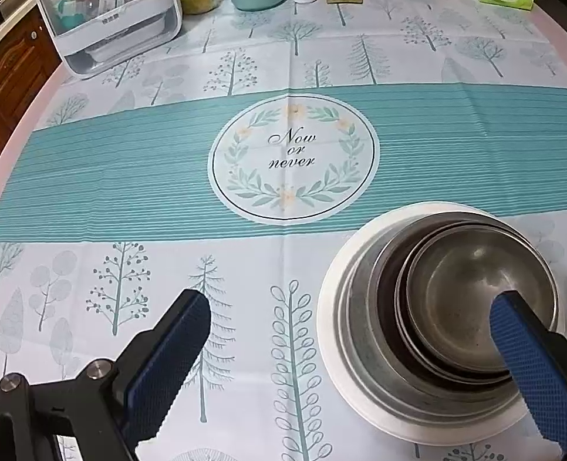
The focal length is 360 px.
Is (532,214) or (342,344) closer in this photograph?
(342,344)

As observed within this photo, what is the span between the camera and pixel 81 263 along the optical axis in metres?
0.382

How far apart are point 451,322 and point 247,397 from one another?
0.590 feet

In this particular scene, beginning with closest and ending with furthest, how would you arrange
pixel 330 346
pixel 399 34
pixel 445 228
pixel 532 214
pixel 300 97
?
1. pixel 445 228
2. pixel 330 346
3. pixel 532 214
4. pixel 300 97
5. pixel 399 34

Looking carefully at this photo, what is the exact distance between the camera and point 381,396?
0.253m

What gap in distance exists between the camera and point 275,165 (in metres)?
0.412

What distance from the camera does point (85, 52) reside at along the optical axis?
0.550 metres

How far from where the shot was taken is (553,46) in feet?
1.581

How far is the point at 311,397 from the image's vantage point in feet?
0.926

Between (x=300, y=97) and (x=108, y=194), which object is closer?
(x=108, y=194)

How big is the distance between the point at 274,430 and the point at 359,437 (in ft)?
0.228

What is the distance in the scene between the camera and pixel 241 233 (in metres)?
0.373

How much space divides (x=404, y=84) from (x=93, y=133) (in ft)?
1.576

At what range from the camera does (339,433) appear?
0.263 metres

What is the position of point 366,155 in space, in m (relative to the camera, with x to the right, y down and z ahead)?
(0.095, -0.086, 0.401)

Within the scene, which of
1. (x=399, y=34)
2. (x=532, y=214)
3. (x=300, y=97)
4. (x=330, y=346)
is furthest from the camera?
(x=399, y=34)

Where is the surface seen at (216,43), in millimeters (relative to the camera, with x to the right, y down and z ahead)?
(-132, -326, 578)

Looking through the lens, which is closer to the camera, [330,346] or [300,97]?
[330,346]

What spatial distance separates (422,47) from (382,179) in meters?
0.292

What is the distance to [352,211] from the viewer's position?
366mm

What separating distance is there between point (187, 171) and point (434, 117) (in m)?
0.320

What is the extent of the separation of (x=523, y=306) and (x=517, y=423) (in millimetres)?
238

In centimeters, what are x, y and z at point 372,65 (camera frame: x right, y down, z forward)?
(12.8, -24.7, 48.9)
